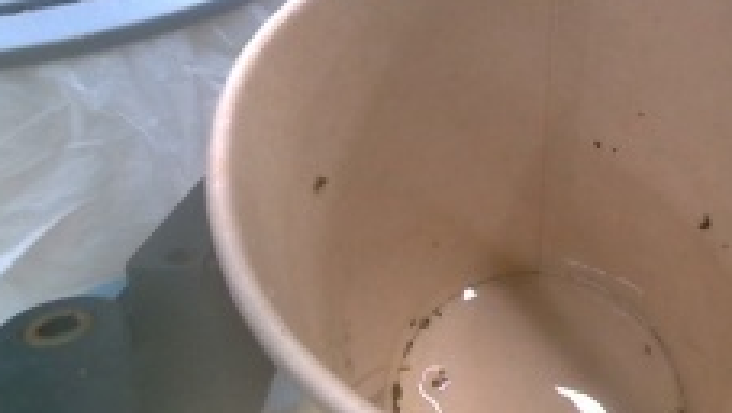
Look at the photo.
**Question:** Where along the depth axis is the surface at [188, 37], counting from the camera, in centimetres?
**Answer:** Roughly 18.8 centimetres

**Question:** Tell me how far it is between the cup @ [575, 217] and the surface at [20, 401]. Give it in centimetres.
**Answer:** Roughly 10.9 centimetres

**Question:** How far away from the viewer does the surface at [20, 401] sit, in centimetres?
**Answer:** Roughly 6.2 centimetres

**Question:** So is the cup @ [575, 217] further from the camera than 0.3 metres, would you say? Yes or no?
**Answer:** No

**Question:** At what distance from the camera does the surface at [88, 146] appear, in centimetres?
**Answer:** Roughly 19.8 centimetres

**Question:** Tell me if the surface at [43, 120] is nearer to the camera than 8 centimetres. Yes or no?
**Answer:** No

